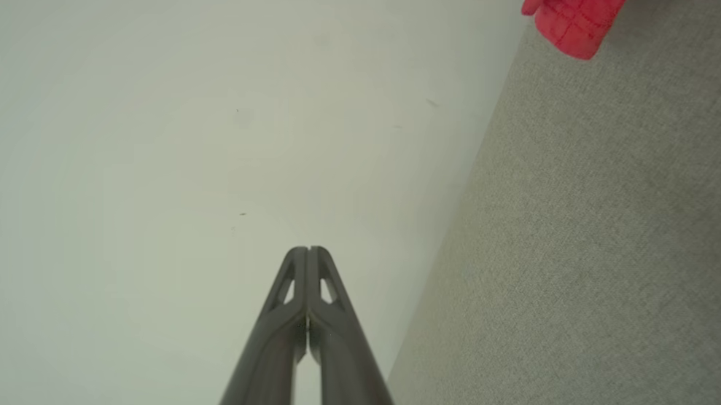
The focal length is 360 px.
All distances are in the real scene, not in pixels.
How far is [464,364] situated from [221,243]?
388mm

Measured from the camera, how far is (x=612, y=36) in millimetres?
212

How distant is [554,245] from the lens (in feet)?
0.782

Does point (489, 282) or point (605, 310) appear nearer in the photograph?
point (605, 310)

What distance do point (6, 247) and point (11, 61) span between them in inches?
12.10

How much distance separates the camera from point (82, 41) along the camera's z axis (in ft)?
1.172

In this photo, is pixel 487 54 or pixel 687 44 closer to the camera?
pixel 687 44

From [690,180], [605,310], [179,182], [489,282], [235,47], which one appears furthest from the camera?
[179,182]

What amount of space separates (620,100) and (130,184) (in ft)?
1.709

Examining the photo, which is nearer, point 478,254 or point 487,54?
point 478,254

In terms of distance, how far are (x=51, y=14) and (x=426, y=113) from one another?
42.5 centimetres

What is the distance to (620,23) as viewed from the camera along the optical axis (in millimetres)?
208

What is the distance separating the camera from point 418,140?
0.477 metres

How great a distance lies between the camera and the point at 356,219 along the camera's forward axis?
541 millimetres

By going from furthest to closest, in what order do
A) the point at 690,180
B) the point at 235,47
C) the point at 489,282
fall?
1. the point at 235,47
2. the point at 489,282
3. the point at 690,180

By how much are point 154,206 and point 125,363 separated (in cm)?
43.2

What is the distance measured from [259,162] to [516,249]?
32.7cm

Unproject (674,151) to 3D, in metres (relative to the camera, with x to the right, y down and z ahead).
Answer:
(0.136, -0.022, 0.168)

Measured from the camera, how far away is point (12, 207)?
45.3cm

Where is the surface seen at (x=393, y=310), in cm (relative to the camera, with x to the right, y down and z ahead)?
(6.1, 20.4, 68.1)

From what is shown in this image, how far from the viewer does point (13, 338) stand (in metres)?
0.590

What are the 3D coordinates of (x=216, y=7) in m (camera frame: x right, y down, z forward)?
(-0.148, -0.202, 0.363)

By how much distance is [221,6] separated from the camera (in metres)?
0.364
